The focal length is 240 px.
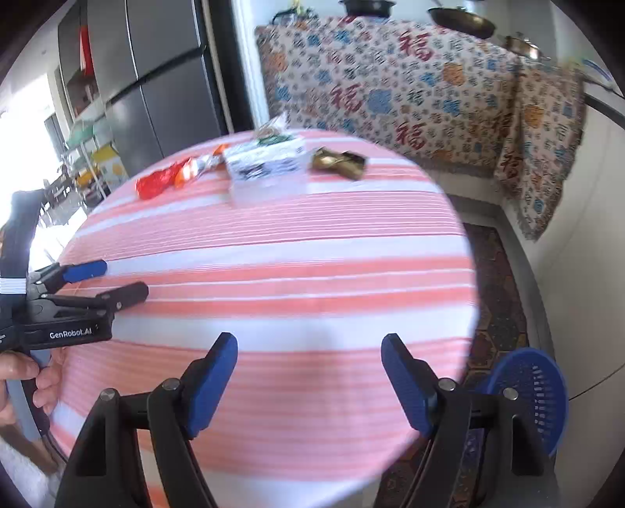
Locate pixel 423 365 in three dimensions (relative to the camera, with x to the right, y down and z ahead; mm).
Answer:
(46, 39, 84)

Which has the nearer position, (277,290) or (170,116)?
(277,290)

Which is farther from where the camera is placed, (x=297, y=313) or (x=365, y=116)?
(x=365, y=116)

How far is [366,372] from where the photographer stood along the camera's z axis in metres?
0.14

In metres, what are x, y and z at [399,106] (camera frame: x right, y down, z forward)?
(0.313, -0.572, 0.652)

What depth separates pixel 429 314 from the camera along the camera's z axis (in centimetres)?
16.6

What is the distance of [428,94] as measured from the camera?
1.924 ft

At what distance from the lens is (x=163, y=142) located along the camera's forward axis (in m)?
0.89

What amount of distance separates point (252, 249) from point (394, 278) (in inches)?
5.14

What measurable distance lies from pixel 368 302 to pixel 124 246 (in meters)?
0.30

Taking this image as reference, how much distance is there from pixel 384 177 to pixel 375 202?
0.217 ft

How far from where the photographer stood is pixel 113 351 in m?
0.15

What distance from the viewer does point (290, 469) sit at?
10.6cm

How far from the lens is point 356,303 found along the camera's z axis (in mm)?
178

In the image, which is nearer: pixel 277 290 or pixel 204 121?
pixel 277 290

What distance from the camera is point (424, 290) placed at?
18.1 centimetres

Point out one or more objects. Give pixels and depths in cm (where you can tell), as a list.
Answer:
- patterned rug (492, 293): 65.8 cm
- gold-brown wrapper (340, 162): 28.9 cm
- dark fridge (156, 78)
- blue plastic basket (535, 395)
- patterned cloth (410, 86): 58.1 cm

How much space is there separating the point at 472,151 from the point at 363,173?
755 millimetres
